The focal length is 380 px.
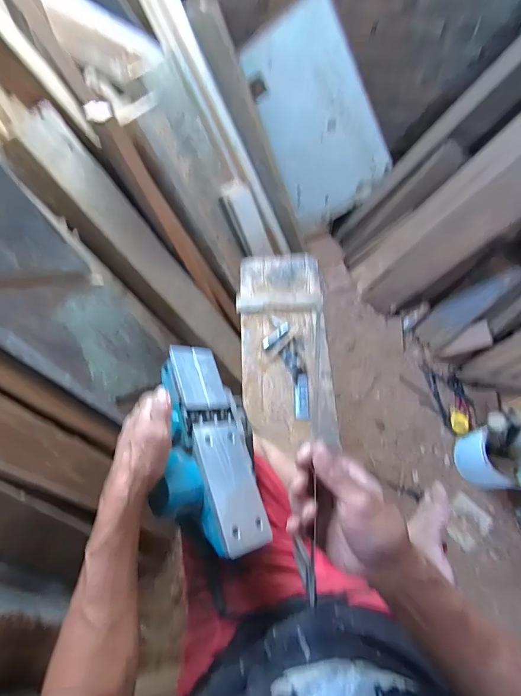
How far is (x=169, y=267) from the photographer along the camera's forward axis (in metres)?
1.03

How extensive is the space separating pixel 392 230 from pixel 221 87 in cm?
74.9

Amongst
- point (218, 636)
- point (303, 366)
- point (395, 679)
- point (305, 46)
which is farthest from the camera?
point (305, 46)

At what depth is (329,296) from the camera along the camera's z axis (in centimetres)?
148.0

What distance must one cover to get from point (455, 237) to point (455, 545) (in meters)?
0.96

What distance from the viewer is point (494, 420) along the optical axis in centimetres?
104.1

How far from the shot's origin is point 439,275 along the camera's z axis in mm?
1305

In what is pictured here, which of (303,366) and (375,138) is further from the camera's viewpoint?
(375,138)

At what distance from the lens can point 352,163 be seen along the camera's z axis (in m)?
1.40

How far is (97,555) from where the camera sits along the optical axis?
385 millimetres

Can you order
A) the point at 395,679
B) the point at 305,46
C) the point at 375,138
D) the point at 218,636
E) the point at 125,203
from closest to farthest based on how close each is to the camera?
the point at 395,679 < the point at 218,636 < the point at 125,203 < the point at 305,46 < the point at 375,138

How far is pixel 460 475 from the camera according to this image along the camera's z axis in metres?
1.25

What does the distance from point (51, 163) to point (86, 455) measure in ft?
1.94

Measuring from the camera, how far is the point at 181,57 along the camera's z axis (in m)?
1.01

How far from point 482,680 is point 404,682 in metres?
0.07

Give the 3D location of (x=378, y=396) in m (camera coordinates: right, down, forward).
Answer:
(0.434, 0.179, 1.381)

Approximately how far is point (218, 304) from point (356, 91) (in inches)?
32.47

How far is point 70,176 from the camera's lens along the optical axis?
78.7cm

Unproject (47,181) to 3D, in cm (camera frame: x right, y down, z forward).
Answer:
(-44.3, -34.6, 78.1)

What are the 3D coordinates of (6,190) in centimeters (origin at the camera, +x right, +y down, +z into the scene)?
(-35.7, -22.1, 52.9)

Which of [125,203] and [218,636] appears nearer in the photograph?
[218,636]

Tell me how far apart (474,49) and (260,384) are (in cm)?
127.3

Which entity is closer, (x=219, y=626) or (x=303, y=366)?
(x=219, y=626)
